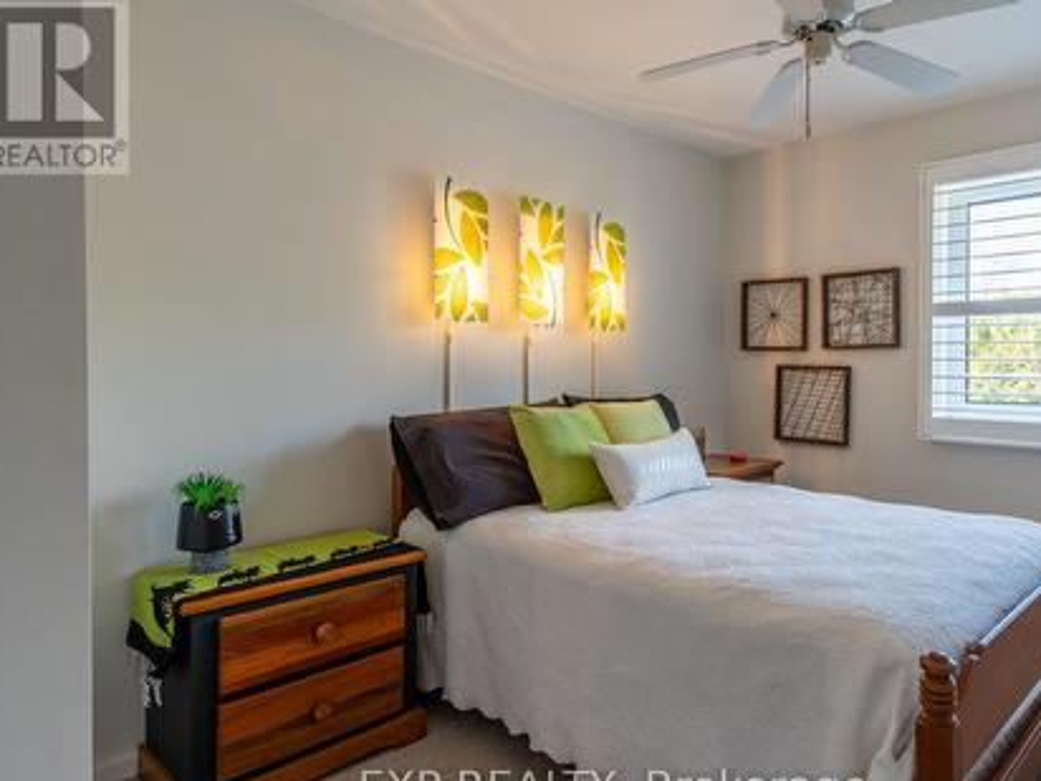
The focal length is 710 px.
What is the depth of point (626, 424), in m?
3.158
